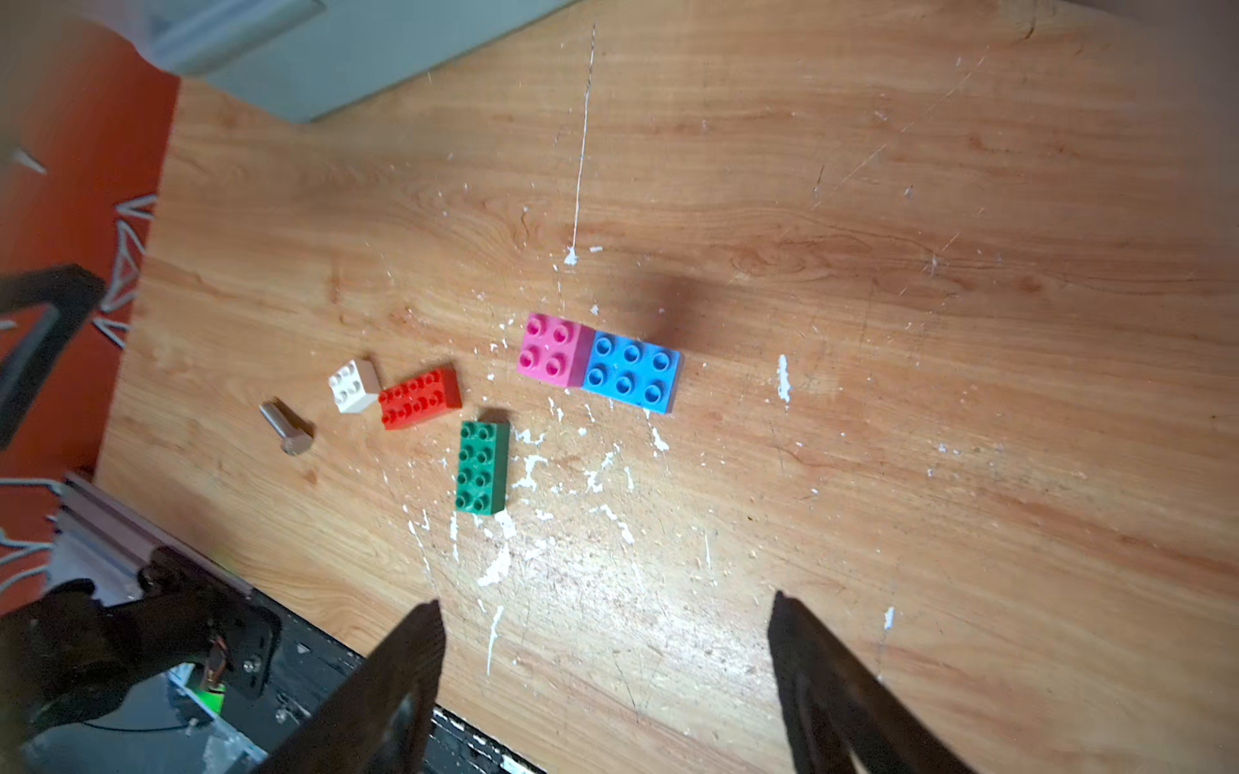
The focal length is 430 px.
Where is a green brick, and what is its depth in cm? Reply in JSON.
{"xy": [484, 439], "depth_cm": 32.0}
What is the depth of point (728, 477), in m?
0.284
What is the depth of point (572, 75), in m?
0.343
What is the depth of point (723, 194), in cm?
29.8
